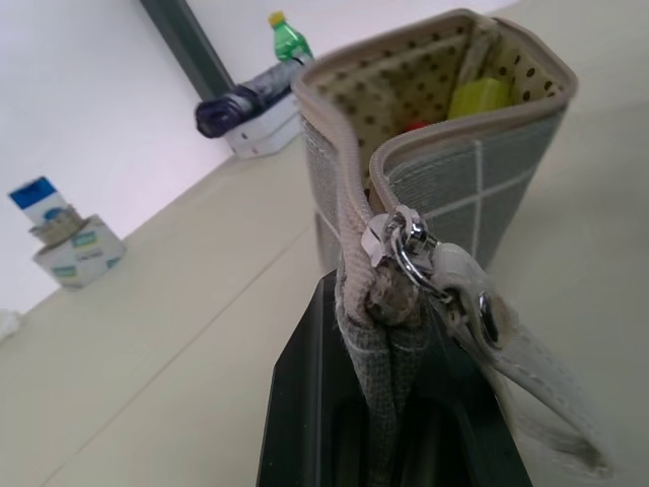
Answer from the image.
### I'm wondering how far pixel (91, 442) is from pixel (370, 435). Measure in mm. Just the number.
242

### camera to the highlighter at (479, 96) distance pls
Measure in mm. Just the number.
171

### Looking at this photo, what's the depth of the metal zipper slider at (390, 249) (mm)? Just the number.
60

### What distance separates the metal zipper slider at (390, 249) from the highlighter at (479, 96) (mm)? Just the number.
140

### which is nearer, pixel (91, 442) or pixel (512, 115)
pixel (512, 115)

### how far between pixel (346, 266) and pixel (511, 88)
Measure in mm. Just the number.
145

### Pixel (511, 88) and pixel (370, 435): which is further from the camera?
pixel (511, 88)

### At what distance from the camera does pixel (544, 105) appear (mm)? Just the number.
134

